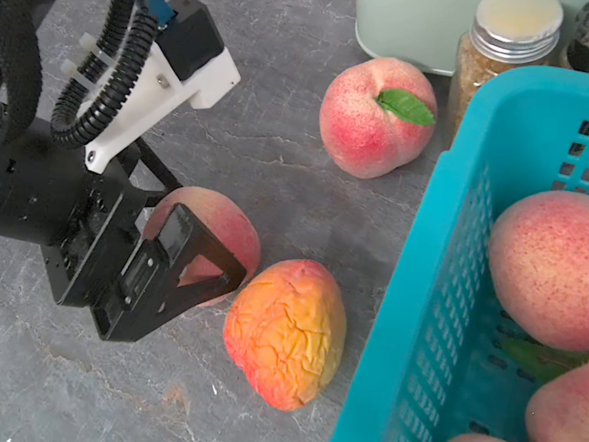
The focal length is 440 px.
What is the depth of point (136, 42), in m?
0.178
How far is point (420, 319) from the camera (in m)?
0.177
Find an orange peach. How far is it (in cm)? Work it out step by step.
Pixel: (287, 317)
Edge pixels: (251, 281), (331, 379)
Size in pixels = √((331 − 251)² + (379 − 281)²) = 127 px
True size ≈ 6.6 cm
Depth = focal length × true size ÷ size in pixels = 440 × 6.6 ÷ 127 = 22.9 cm
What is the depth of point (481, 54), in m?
0.246
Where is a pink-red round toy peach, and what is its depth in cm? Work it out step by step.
Pixel: (379, 109)
Edge pixels: (323, 142), (432, 88)
Size in pixels = √((432 − 323)² + (142 − 88)²) = 122 px
True size ≈ 7.7 cm
Depth = focal length × true size ÷ size in pixels = 440 × 7.7 ÷ 122 = 27.8 cm
